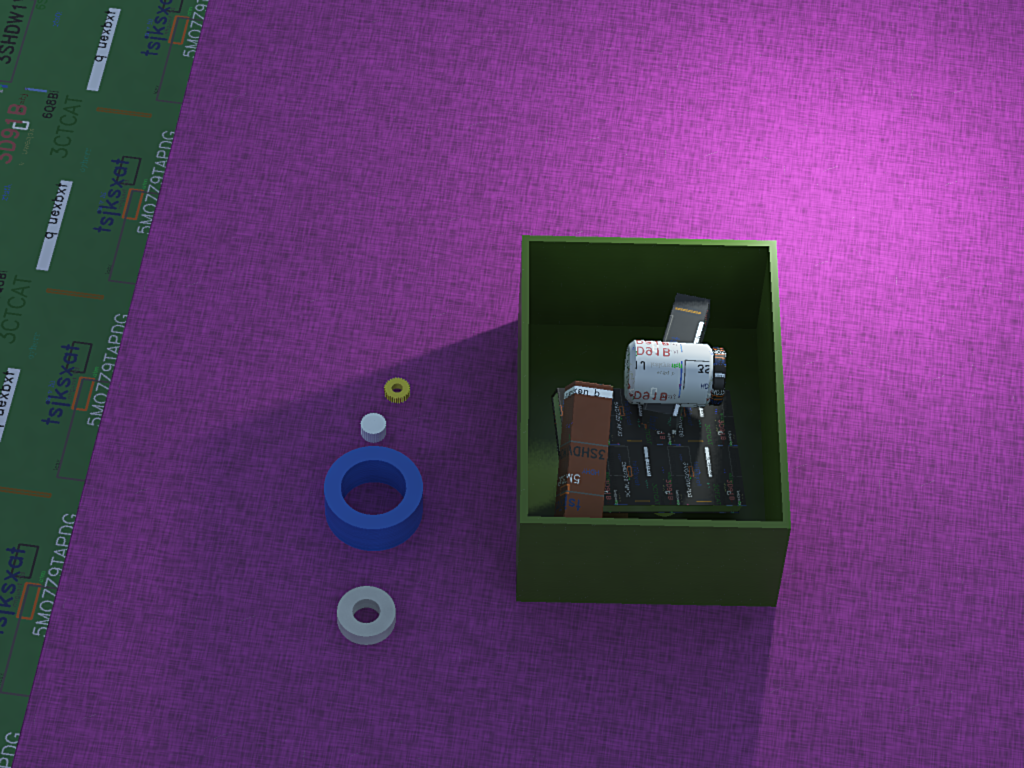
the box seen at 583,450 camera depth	3.5 metres
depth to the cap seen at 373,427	3.7 metres
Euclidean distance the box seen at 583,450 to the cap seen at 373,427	0.3 metres
